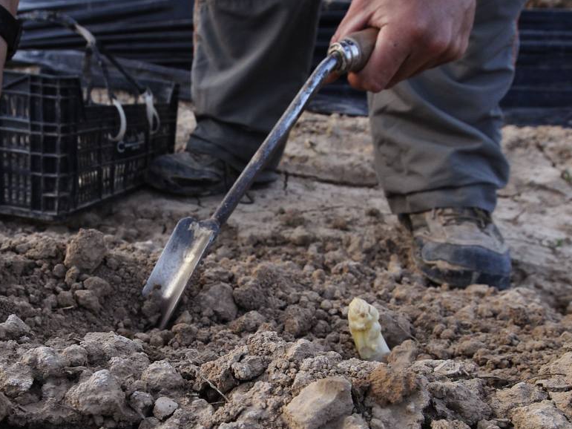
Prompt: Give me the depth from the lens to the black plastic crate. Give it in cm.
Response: 94.6 cm.

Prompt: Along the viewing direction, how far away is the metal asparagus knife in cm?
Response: 72.7 cm.

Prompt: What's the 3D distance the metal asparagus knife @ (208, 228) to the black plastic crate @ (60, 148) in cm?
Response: 32.2 cm.

